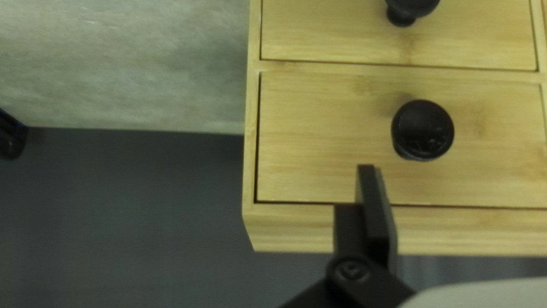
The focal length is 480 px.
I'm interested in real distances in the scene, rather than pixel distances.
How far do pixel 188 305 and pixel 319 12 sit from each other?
17.96 inches

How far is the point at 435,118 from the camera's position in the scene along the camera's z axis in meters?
0.224

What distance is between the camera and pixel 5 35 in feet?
1.363

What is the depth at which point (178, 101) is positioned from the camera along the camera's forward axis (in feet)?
1.770

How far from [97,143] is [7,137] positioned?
0.330 ft

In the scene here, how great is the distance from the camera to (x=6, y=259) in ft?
2.046

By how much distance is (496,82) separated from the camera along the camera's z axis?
25.6 centimetres

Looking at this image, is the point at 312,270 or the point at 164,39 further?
the point at 312,270

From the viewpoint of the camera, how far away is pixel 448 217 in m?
0.233

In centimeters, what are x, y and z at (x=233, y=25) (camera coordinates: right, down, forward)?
(-3.1, -10.0, 38.5)

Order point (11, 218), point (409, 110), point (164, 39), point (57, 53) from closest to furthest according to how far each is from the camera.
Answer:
point (409, 110) → point (164, 39) → point (57, 53) → point (11, 218)

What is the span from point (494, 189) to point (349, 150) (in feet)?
0.250

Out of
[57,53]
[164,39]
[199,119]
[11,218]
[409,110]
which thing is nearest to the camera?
[409,110]

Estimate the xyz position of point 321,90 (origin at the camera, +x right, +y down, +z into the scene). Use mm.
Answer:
(25, -34, 255)

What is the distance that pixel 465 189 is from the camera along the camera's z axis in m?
0.237

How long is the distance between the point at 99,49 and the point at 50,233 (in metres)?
0.303

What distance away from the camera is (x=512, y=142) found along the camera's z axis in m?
0.245

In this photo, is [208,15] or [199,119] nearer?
[208,15]

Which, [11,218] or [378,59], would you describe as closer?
[378,59]

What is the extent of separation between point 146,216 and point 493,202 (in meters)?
0.489

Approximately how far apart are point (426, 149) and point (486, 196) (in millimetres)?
46

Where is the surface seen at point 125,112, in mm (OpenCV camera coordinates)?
(-171, -48, 579)

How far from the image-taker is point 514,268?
0.635m
